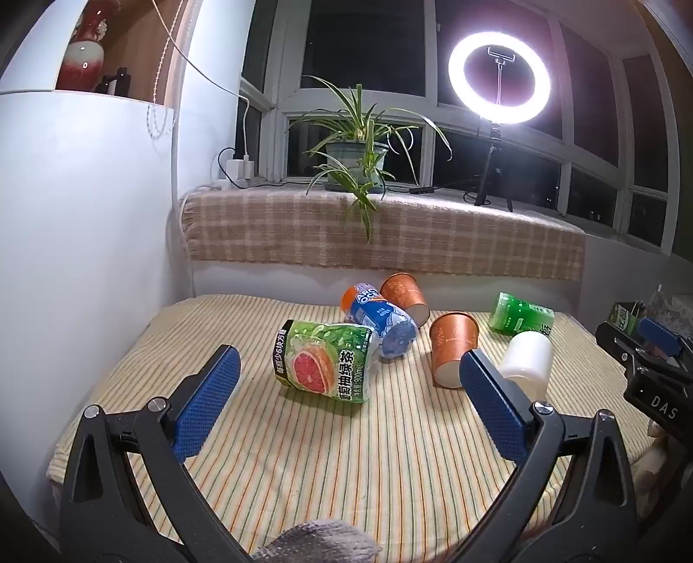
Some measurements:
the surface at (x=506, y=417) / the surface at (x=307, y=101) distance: 1272 millimeters.
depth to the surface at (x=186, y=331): 355 millimeters.
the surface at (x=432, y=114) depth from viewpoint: 1022 millimeters.
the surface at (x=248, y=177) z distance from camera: 659 millimeters.
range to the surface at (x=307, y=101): 1010 millimeters.
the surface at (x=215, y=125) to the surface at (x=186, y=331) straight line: 520 millimeters.
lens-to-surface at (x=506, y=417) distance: 63 millimeters.
